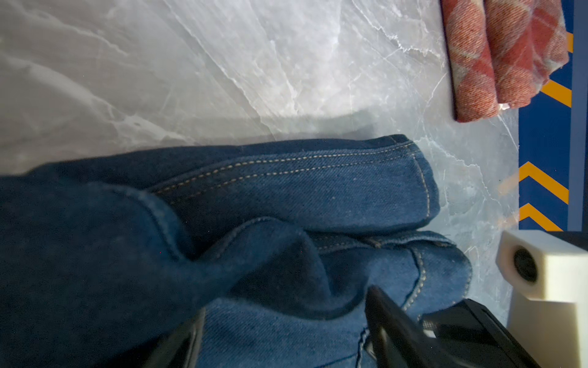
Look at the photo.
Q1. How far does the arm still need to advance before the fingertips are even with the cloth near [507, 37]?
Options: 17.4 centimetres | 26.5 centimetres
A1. 17.4 centimetres

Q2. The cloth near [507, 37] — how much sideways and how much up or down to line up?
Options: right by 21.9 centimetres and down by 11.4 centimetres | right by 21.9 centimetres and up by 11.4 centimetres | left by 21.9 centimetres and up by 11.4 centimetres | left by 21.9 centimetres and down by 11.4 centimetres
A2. right by 21.9 centimetres and up by 11.4 centimetres

